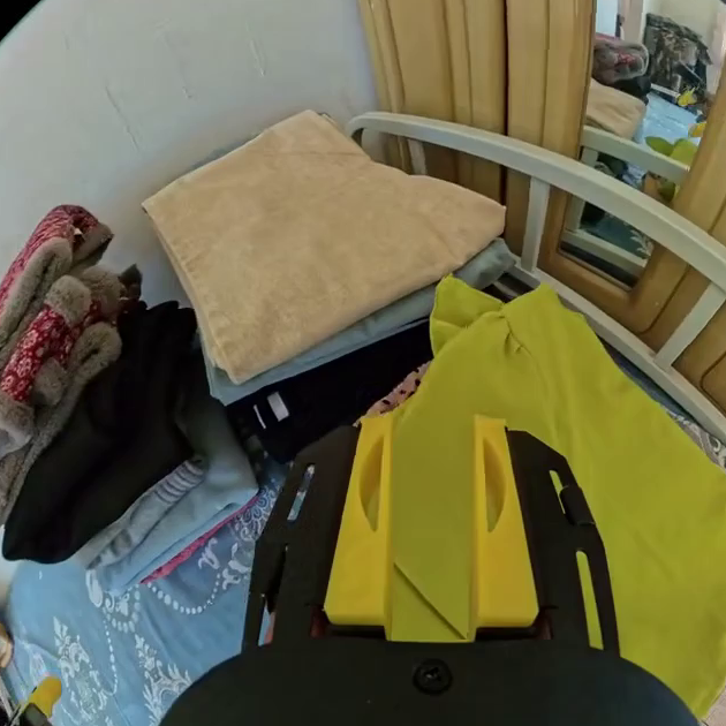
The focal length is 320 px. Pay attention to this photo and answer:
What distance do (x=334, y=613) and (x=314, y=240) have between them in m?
0.368

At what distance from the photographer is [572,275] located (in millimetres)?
496

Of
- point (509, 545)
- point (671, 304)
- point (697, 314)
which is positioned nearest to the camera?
point (509, 545)

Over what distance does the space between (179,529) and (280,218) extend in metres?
0.414

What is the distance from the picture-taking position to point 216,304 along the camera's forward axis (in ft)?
1.067

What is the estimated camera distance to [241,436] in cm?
48.0

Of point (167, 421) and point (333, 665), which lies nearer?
point (333, 665)

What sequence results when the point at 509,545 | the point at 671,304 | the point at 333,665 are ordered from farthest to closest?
the point at 671,304, the point at 509,545, the point at 333,665

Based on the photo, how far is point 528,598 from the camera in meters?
0.047

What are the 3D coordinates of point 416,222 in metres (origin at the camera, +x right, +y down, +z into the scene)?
(0.058, -0.171, 0.376)

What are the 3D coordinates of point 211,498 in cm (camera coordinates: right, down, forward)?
(-20.8, 16.6, 38.5)

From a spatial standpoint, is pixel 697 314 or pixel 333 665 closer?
pixel 333 665

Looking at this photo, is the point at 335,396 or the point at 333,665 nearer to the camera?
the point at 333,665

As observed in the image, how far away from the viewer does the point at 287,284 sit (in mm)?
338

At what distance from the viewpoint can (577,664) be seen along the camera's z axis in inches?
1.14

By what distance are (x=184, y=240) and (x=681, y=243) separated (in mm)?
595

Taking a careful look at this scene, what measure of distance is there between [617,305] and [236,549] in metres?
0.763

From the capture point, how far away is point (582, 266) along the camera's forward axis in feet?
1.600

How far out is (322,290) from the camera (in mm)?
336

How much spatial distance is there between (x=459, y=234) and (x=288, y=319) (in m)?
0.218

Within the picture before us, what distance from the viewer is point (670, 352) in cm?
33.6

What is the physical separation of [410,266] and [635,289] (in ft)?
1.353

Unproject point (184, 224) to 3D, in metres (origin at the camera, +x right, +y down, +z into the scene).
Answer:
(-0.230, -0.180, 0.373)
